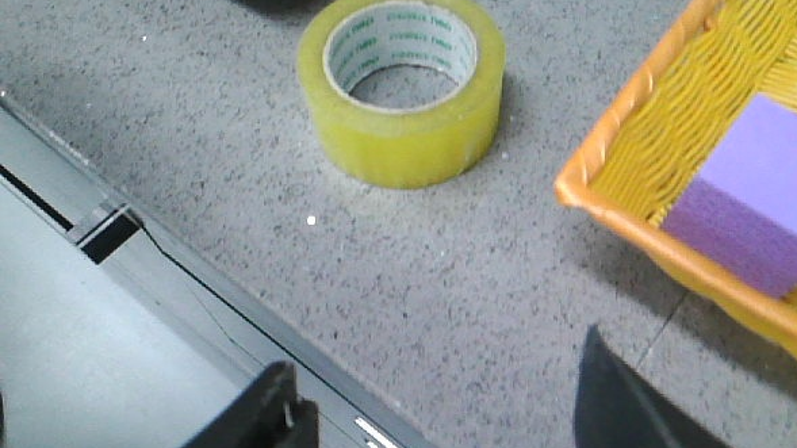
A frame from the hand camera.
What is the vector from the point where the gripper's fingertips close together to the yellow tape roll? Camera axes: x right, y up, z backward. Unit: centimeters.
[-2.6, 14.6, -27.0]
